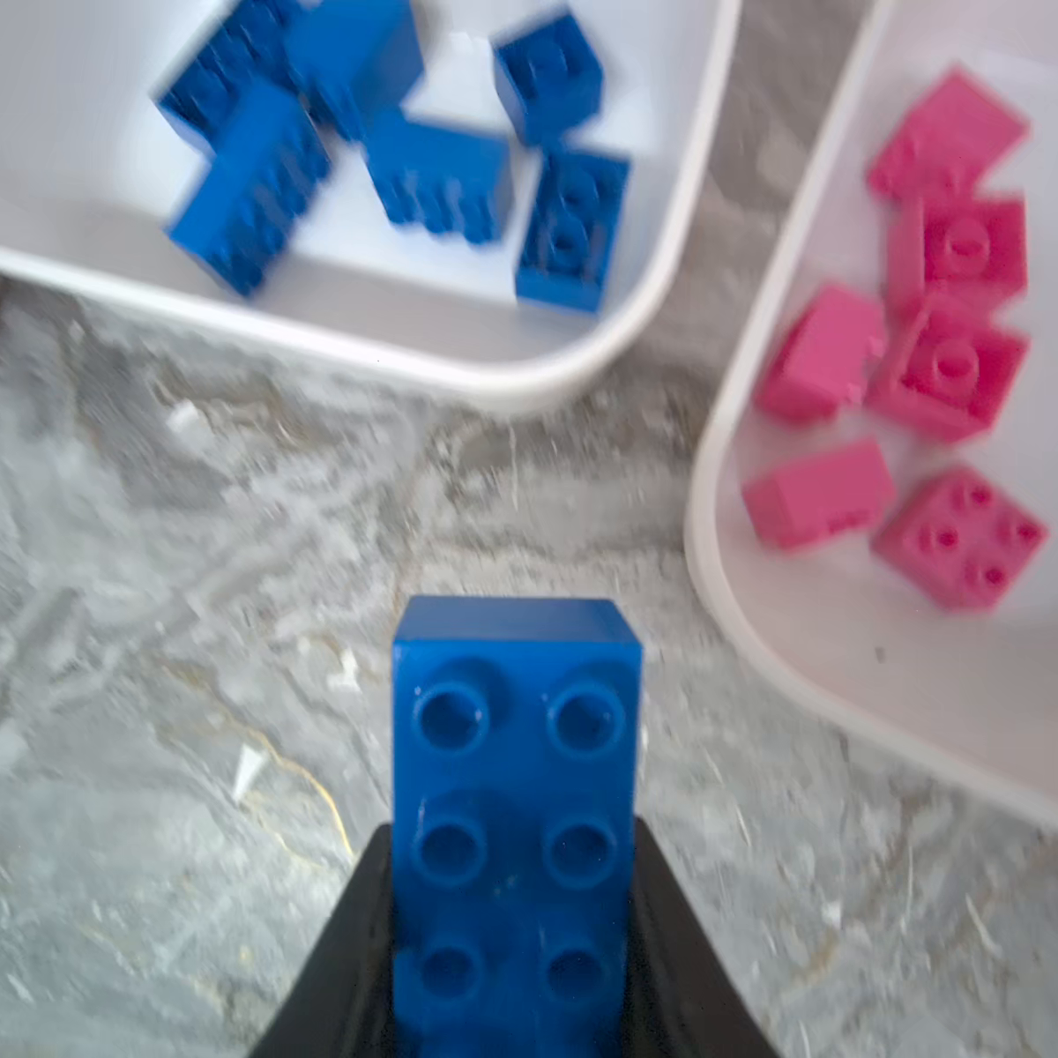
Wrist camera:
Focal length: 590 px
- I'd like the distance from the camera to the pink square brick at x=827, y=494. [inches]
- I'd estimate 7.0 inches.
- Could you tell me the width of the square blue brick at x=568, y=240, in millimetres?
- Roughly 31 millimetres.
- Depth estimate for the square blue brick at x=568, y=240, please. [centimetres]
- That's 20.5 centimetres.
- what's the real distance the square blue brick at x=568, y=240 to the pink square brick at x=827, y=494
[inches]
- Somewhere around 4.5 inches.
